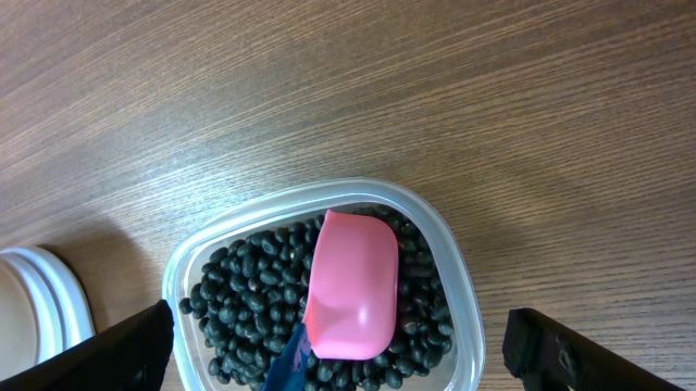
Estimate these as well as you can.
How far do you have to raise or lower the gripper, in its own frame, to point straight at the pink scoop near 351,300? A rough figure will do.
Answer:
Move the gripper 4 cm down.
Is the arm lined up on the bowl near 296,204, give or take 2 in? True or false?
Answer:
true
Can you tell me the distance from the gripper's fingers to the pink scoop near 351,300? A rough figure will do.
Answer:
6 cm from the fingertips.
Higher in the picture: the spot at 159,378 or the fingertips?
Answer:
The fingertips are higher in the picture.
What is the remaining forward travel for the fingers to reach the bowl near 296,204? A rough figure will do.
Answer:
Close to 8 cm.
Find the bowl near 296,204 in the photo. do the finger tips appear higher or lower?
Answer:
In the photo, the finger tips appear lower than the bowl near 296,204.
